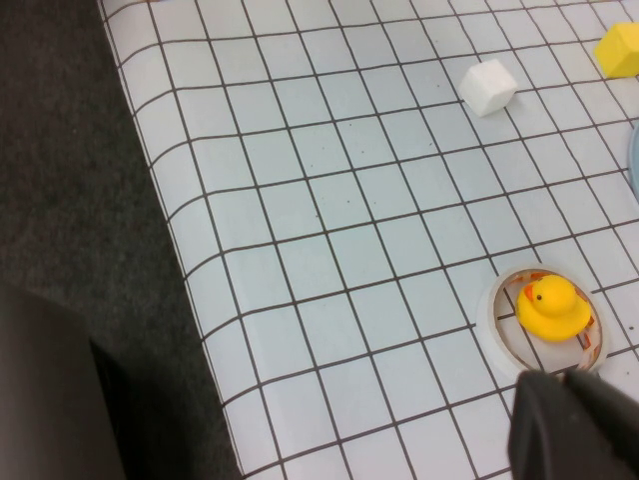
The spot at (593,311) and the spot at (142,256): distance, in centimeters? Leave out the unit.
83.6
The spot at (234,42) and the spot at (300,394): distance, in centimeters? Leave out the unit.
26.5
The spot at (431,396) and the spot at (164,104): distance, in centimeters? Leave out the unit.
26.5
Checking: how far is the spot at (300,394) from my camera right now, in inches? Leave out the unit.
14.0
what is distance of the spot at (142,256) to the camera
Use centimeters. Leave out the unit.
107.6
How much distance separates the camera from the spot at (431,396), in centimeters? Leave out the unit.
36.9
